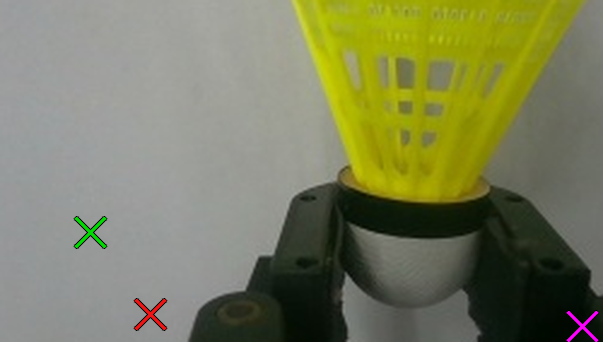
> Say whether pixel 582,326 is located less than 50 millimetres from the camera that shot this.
no
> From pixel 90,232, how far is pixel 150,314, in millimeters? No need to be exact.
Approximately 27 millimetres.
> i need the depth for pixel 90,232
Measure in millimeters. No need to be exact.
It's roughly 142 millimetres from the lens.
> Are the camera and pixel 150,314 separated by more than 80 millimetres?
yes
